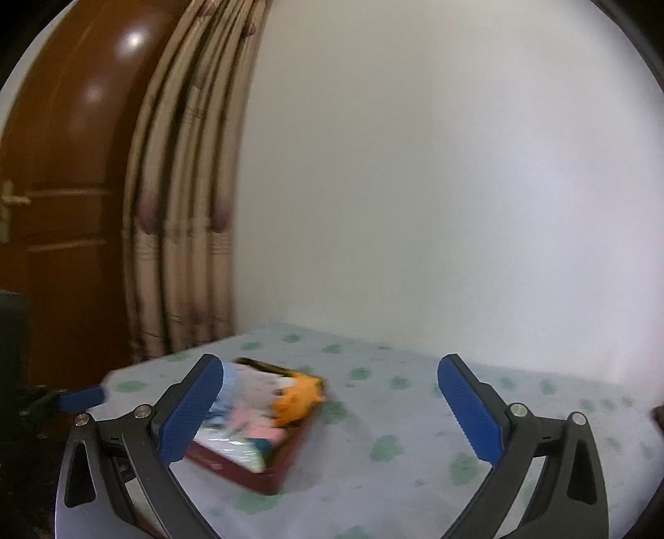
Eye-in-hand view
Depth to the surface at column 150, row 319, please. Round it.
Maybe 27 inches.
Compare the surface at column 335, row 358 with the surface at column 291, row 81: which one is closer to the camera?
The nearer one is the surface at column 335, row 358.
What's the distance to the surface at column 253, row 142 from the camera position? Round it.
Approximately 33 inches.
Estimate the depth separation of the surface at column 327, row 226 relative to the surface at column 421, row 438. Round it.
16 inches.
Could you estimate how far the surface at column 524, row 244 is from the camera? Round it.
I'd say 19 inches.
